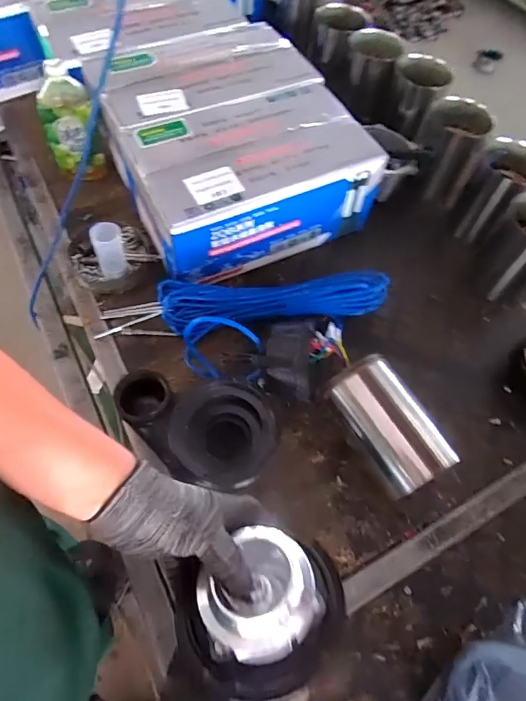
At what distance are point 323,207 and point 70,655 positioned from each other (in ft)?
2.324

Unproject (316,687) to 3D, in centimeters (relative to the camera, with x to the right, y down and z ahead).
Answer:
(6.4, 40.5, 54.1)

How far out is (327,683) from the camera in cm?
54.3

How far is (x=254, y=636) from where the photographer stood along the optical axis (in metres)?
0.337

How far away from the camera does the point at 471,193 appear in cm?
87.2

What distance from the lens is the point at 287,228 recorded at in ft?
2.582

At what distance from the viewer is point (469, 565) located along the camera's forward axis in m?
0.622

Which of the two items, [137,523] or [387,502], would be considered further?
[387,502]

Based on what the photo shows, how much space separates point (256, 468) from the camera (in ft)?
1.915

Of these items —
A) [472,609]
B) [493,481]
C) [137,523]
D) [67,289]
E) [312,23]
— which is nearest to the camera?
[137,523]

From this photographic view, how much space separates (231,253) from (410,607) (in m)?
0.588

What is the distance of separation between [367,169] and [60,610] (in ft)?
2.437

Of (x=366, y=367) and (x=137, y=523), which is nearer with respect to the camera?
(x=137, y=523)

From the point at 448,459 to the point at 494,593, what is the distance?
209 mm

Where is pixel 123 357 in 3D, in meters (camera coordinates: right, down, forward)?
(-0.229, 0.011, 0.738)

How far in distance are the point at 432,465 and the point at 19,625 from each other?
0.473 metres

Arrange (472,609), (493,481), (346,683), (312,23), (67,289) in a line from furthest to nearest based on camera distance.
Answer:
1. (312,23)
2. (67,289)
3. (493,481)
4. (472,609)
5. (346,683)

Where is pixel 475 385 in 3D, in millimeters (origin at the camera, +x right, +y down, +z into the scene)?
(359, 60, 762)

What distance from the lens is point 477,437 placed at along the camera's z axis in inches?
27.97

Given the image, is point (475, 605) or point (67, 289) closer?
point (475, 605)

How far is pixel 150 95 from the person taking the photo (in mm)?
802

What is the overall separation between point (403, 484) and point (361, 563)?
12.9cm

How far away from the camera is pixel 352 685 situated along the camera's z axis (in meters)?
0.545
